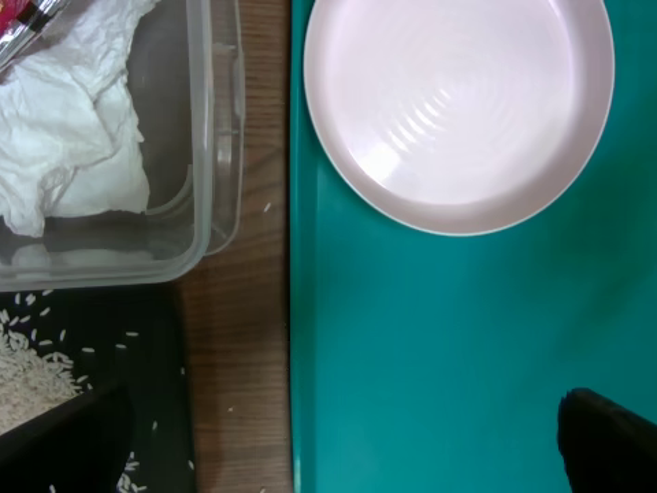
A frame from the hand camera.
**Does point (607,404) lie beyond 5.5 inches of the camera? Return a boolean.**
false

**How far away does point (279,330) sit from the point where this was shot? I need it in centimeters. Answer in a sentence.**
Looking through the camera, point (279,330) is about 28.5 centimeters away.

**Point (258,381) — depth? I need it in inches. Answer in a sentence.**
The estimated depth of point (258,381) from the camera is 11.4 inches.

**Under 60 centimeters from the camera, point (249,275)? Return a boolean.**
true

